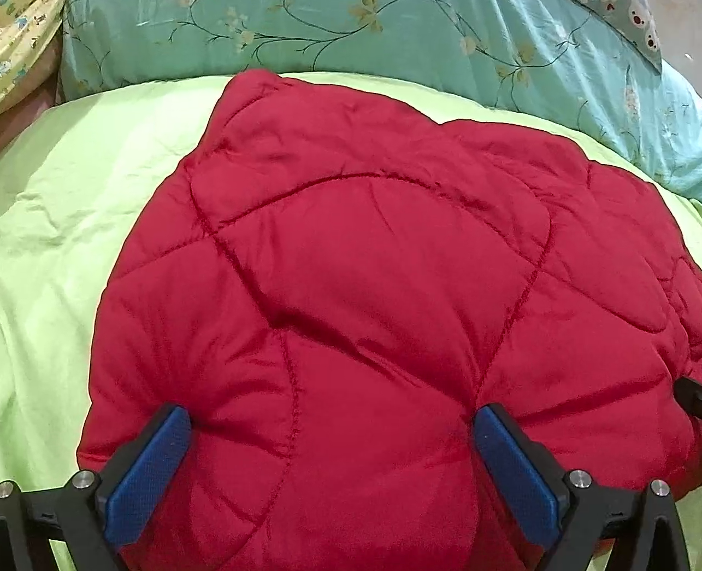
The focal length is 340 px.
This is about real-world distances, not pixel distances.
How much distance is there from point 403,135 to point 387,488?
170mm

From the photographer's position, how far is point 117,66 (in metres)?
0.369

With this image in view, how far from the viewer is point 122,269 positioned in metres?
0.120

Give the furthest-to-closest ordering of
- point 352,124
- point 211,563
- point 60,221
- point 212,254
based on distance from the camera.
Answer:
point 60,221
point 352,124
point 212,254
point 211,563

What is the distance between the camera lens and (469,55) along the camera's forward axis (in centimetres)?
41.6

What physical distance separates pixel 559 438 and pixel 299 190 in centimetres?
14.1

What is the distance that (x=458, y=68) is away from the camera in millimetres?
436

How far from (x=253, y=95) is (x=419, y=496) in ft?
0.755

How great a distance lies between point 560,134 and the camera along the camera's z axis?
1.505 feet

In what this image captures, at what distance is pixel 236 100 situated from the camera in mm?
190

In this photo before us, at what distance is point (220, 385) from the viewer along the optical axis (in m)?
0.101

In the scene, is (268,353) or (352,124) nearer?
(268,353)

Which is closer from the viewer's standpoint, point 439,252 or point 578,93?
point 439,252

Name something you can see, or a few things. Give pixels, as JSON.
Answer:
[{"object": "teal floral pillow", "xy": [347, 17]}, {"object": "lime-green bed sheet", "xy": [20, 291]}]

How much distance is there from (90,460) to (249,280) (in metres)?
0.092

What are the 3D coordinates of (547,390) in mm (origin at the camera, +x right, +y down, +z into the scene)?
(72, 37, 104)

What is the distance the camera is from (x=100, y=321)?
0.107 metres

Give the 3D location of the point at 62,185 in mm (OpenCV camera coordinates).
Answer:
(-309, -117, 254)
